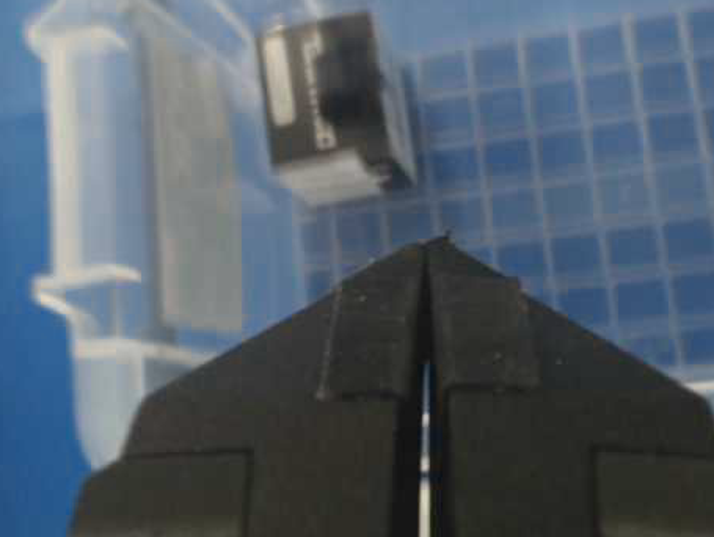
From where the camera is, is point (25, 189) the more distant one compared to point (118, 413)? Answer yes or no. Yes.
Depth of the box at (333, 104) minus depth of the case wall at (96, 68)? (in cm) Approx. 8 cm.
Any idea how far the case wall at (96, 68) is from the box at (333, 104)? (in cm) Approx. 11 cm.
From the camera, how far is point (437, 52)? (in cm) Approx. 43 cm.
Judging from the image, how far is point (196, 91) from point (76, 476)? (in cm) Approx. 18 cm.
Measure the straight-line distance from point (36, 228) to point (167, 187). (in cm) Approx. 16 cm.
Estimate how far from the lens point (36, 228) is. (in cm) Approx. 46 cm.
